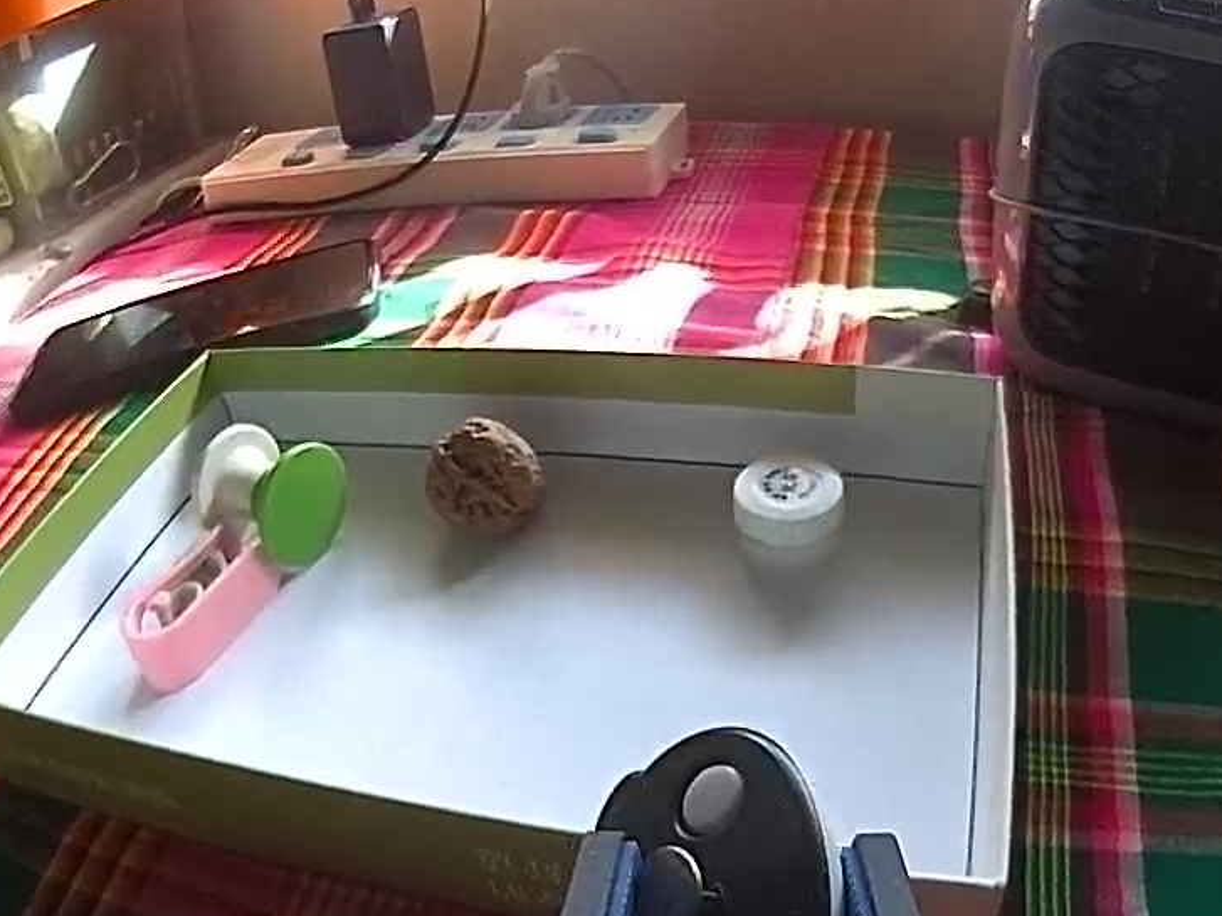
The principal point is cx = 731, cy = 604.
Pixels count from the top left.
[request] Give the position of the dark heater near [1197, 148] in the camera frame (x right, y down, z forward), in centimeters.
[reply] [12.6, -12.2, 23.8]
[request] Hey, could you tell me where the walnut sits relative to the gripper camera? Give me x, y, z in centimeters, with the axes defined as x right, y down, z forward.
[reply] [-6.0, -3.1, 25.5]
